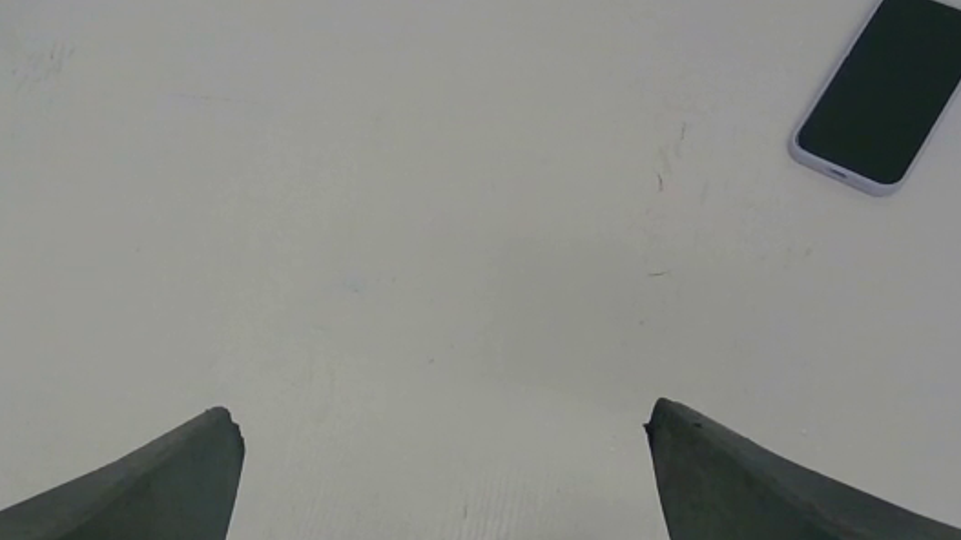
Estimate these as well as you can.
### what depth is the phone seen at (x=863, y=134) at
Roughly 46.2 centimetres

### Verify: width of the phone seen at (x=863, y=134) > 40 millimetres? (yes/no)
Yes

